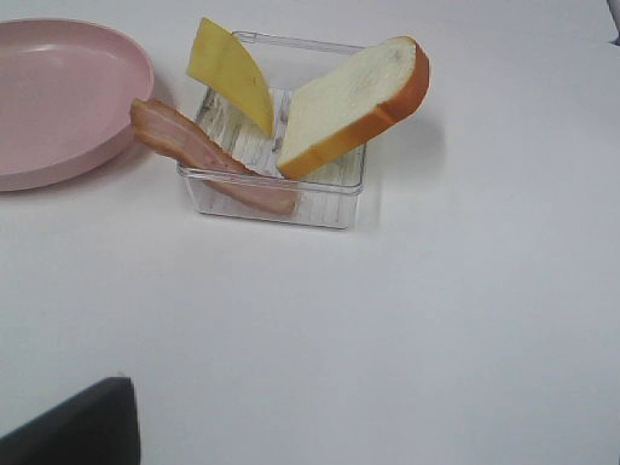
**Horizontally in the camera view, the space between the bread slice near (377, 87) and the yellow cheese slice near (221, 63) lies on which side of the bread slice near (377, 87), left or right?**
left

**If the image were flipped horizontally, which would be further left, the yellow cheese slice near (221, 63) or the crust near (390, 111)?**
the crust

